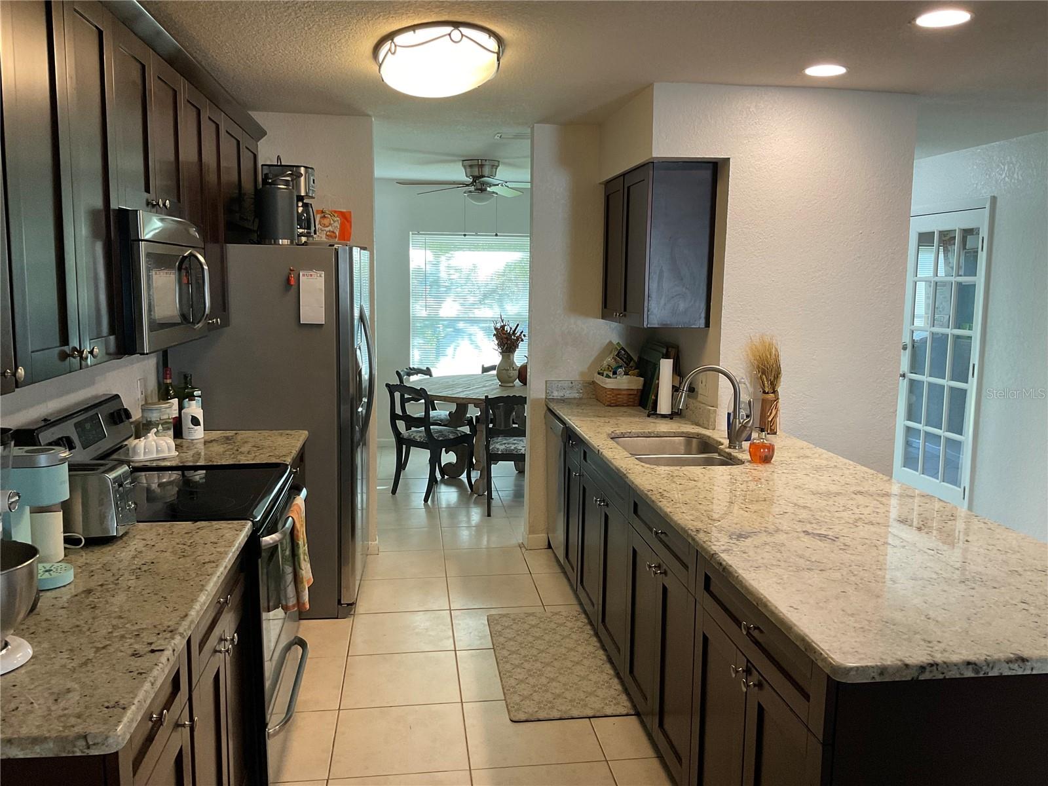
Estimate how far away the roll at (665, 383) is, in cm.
445.8
